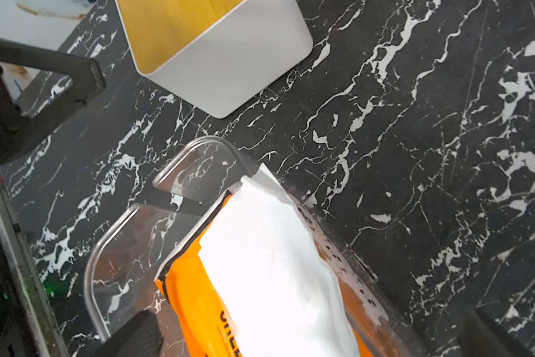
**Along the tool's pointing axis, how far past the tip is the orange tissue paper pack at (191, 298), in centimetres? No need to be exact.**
Approx. 7 centimetres

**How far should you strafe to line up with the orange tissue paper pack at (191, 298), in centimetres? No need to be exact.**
7 centimetres to the left

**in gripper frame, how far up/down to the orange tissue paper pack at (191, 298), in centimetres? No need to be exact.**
7 centimetres down

